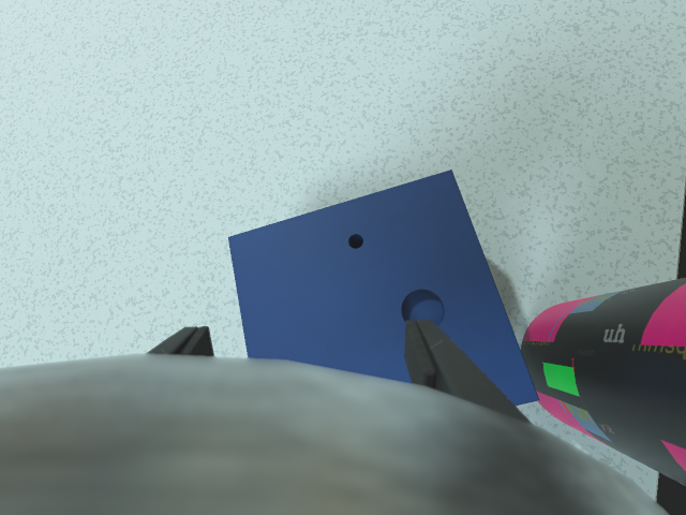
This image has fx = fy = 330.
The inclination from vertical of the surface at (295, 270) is 90°.
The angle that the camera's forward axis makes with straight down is 16°.
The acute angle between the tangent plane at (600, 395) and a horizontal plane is 90°.
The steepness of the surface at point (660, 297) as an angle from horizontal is 90°.
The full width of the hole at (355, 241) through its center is 0.7 centimetres.
